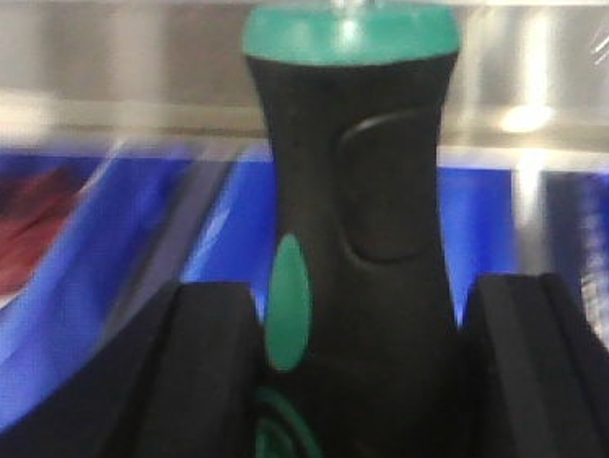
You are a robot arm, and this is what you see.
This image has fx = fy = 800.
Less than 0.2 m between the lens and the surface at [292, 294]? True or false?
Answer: True.
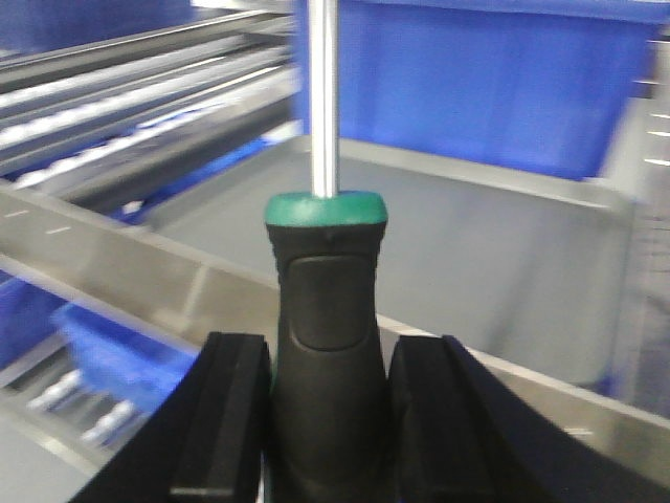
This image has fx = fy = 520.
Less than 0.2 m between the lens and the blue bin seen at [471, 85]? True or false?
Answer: False.
